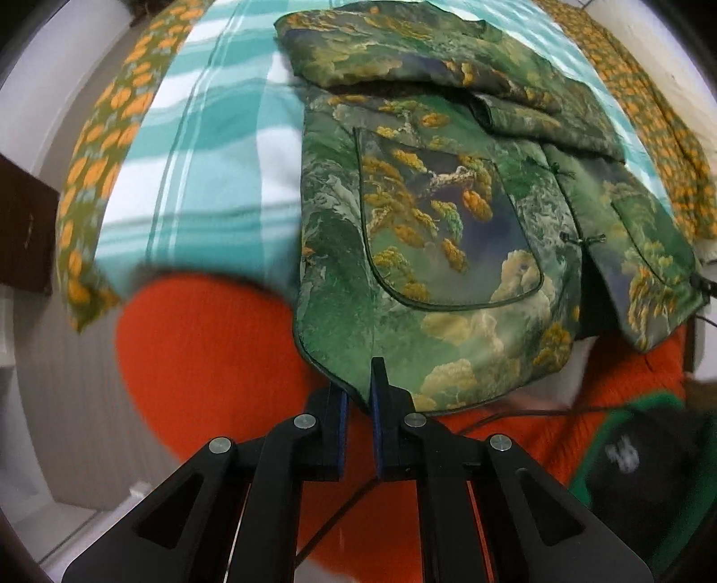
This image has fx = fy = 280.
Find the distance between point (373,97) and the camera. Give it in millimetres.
About 214 mm from the camera.
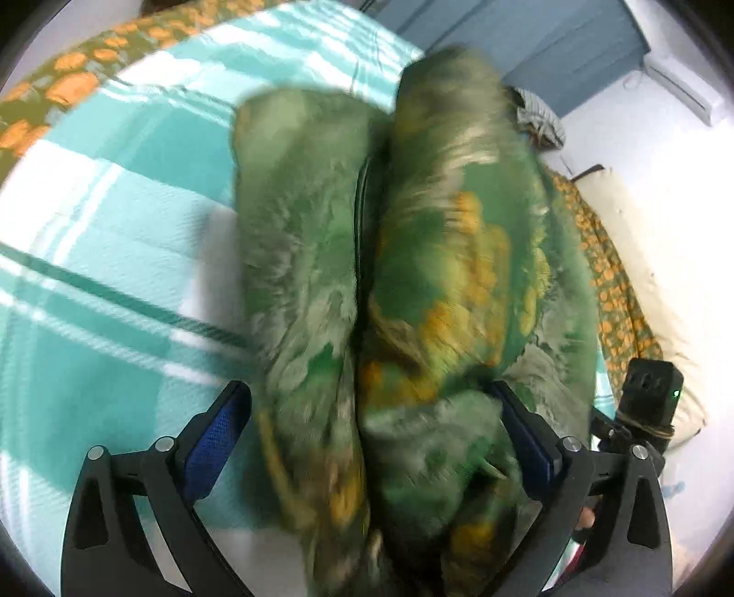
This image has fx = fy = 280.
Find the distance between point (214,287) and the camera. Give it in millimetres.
About 141 mm from the camera.
